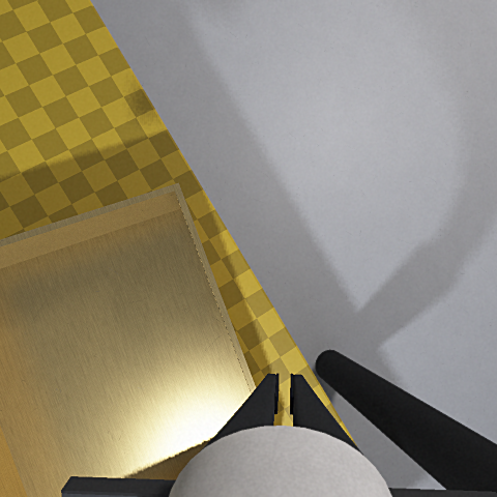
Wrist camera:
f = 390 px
* **the bin at pixel [89, 351] forward offset from fingertips along the tool axis:** 14.6 centimeters
* **the surface at [120, 173] forward offset from fingertips along the tool axis:** 19.9 centimeters
* **the surface at [220, 223] forward offset from fingertips along the tool axis:** 20.5 centimeters
* **the surface at [42, 182] forward offset from fingertips along the tool axis:** 18.2 centimeters
* **the bin at pixel [89, 351] horizontal side vs hand:** Left
* **TCP correction for the surface at [42, 182]:** 21.7 centimeters to the left; 8.0 centimeters up
